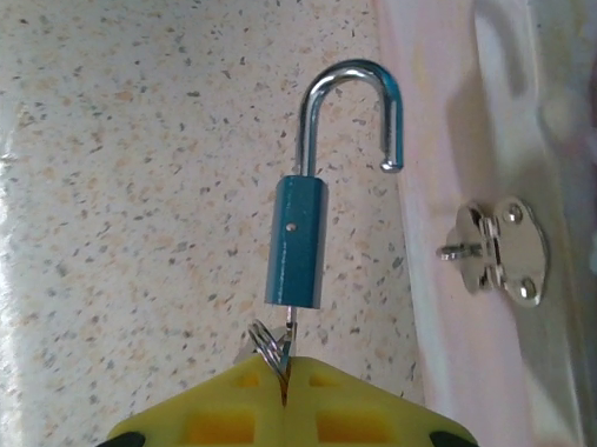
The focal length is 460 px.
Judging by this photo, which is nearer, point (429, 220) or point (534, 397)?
point (534, 397)

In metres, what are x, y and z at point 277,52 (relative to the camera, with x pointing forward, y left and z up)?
(0.170, 0.008, 0.064)

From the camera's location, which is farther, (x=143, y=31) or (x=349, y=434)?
(x=143, y=31)

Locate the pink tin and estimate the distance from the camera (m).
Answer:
(465, 135), 0.120 m

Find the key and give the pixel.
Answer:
(289, 335)

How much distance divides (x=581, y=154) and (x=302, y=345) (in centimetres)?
10.9

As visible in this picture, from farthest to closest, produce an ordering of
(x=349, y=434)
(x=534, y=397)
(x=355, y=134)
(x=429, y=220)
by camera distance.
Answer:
1. (x=355, y=134)
2. (x=429, y=220)
3. (x=534, y=397)
4. (x=349, y=434)

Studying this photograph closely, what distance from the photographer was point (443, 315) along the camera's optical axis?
0.148 meters

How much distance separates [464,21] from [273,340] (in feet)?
0.288

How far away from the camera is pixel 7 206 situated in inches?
6.04

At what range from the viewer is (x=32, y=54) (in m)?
0.157

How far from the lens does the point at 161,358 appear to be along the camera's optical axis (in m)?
0.159

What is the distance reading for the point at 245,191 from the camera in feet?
0.545

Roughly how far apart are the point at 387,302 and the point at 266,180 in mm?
63

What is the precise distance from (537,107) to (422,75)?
0.183 ft

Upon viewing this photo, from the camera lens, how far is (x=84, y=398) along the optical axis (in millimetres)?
155

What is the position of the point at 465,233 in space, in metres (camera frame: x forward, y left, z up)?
(0.120, -0.043, -0.003)

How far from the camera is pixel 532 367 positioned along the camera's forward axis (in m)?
0.100

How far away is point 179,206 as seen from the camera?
16.2 centimetres

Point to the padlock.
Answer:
(297, 257)
